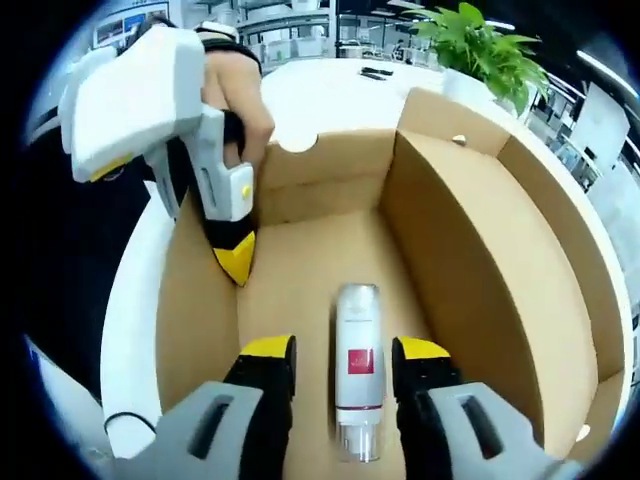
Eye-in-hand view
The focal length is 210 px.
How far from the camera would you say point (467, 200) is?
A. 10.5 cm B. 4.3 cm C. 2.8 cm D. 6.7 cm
A
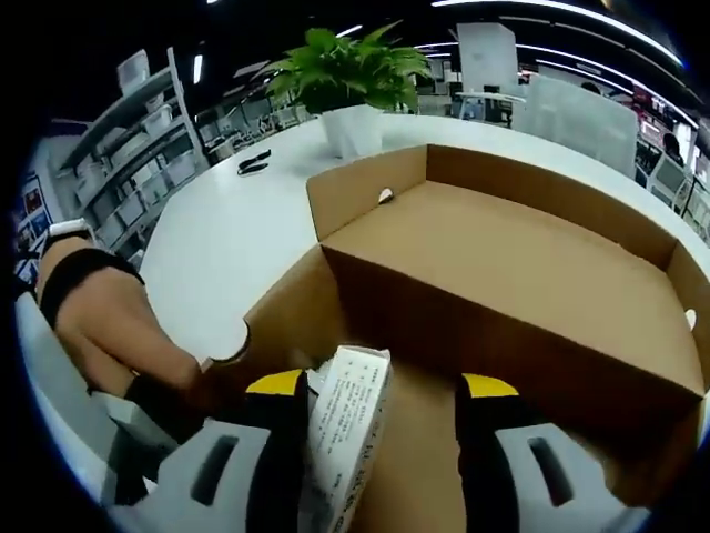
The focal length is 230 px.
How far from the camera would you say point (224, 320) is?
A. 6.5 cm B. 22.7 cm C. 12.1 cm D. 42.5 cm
B
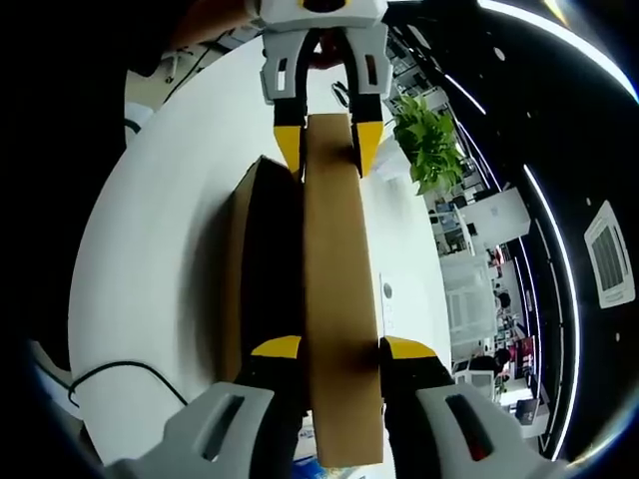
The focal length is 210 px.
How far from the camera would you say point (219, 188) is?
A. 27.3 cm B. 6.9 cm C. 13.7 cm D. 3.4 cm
A
